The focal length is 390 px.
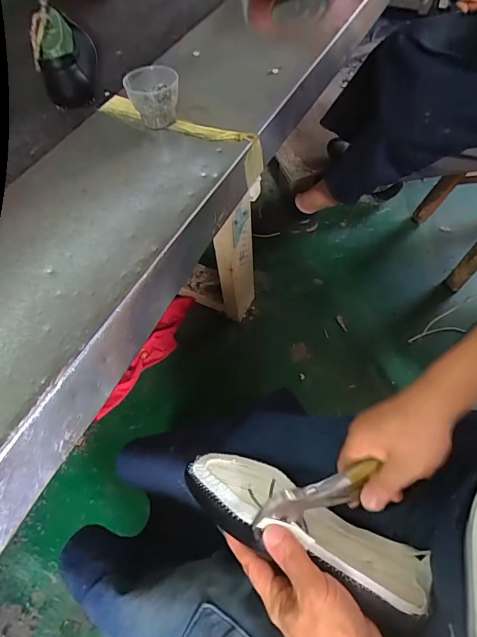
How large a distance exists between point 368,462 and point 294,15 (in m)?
0.745

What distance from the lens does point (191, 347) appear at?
1.119 metres

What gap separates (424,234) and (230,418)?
866 mm

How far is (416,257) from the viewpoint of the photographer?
4.082 ft

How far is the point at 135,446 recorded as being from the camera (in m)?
0.571

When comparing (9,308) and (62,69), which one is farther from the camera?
(62,69)

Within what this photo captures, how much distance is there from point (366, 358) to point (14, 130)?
928 millimetres

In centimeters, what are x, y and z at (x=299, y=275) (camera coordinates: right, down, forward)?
(19.1, -13.3, 121.5)

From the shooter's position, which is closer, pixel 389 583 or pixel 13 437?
pixel 13 437

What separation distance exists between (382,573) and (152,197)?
1.406 feet

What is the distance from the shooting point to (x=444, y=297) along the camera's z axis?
1164 mm

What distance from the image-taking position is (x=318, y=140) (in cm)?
135.0

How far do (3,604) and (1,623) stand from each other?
3.2cm

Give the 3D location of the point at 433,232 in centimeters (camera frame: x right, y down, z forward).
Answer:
(63.8, -28.1, 127.8)

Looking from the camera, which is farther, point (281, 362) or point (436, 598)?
point (281, 362)

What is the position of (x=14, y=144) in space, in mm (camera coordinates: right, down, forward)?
(-333, -258, 580)

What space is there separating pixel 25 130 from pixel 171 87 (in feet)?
0.882

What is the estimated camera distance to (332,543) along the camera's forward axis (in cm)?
36.0

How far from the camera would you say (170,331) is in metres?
1.110

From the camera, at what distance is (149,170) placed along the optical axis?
17.79 inches

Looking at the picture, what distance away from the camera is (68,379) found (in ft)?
1.064

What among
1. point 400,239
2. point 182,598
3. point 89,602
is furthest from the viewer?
point 400,239

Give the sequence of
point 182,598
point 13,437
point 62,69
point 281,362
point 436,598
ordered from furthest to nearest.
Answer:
point 281,362 → point 62,69 → point 182,598 → point 436,598 → point 13,437
